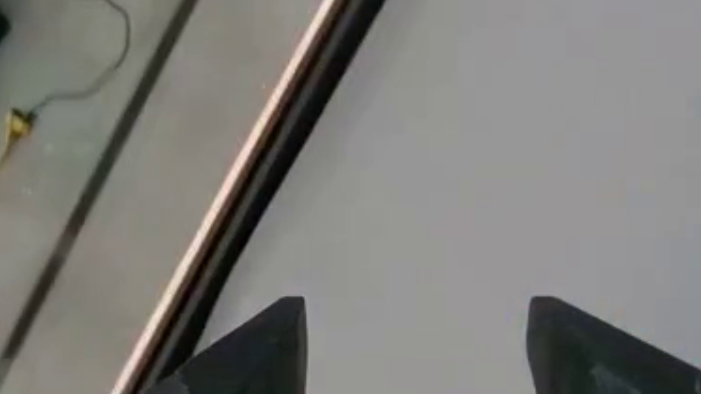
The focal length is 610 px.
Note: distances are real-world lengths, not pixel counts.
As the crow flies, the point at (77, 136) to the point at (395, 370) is 1822mm.
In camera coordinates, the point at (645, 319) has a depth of 249mm.
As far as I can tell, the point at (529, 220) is 285mm from the camera.
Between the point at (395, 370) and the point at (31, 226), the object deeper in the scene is the point at (31, 226).
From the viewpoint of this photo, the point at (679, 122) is 266mm away.
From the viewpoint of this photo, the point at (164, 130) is 1686mm away.
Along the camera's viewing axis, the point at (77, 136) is 1879mm out.
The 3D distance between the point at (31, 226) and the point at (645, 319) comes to 1959mm.
